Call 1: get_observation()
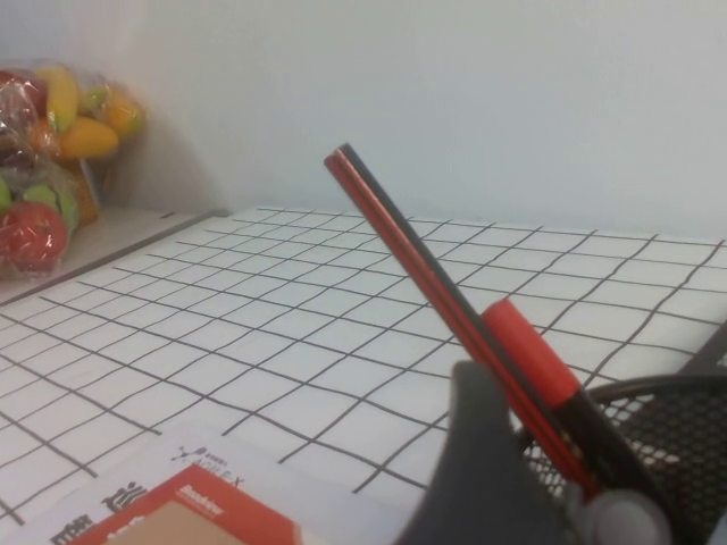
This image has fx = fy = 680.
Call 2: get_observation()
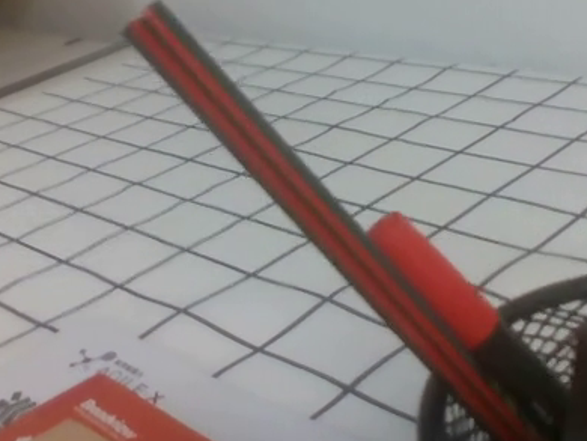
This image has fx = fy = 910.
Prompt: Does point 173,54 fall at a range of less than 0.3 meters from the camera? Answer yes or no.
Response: Yes

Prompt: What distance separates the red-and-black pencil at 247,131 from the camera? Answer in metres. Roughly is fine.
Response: About 0.12 meters

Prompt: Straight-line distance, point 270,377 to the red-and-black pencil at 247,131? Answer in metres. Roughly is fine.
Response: About 0.23 meters

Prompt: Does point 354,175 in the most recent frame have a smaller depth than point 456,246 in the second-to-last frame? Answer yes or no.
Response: Yes

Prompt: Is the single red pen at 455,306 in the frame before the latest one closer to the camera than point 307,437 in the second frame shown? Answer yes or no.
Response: Yes

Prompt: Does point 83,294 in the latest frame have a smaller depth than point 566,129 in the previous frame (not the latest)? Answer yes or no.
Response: Yes

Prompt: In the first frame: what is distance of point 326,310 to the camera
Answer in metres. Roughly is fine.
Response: About 0.51 meters

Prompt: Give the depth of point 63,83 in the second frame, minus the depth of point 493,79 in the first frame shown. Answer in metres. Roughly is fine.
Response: 0.19 meters

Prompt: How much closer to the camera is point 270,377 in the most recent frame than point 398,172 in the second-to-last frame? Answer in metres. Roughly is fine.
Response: 0.35 meters

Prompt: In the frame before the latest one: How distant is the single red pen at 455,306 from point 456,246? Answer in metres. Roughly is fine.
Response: About 0.44 meters

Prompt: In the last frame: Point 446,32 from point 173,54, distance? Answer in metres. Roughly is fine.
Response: About 0.55 meters

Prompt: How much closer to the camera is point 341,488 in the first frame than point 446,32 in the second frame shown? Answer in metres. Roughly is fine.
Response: 0.33 meters

